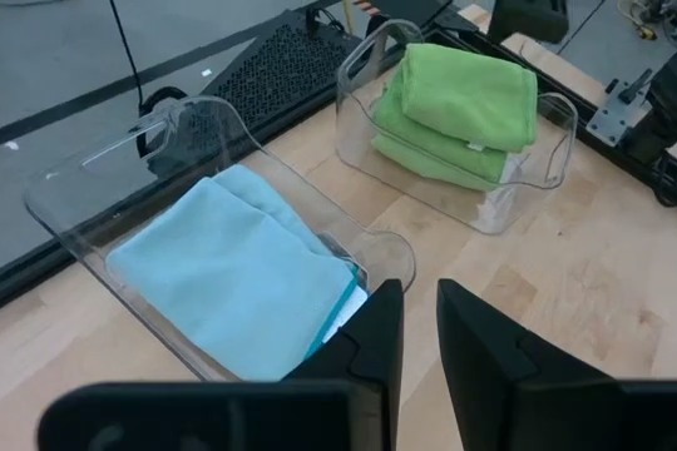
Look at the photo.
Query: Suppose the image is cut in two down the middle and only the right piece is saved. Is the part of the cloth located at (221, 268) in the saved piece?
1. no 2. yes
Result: 1
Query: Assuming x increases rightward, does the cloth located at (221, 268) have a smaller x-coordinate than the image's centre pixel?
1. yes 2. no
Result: 1
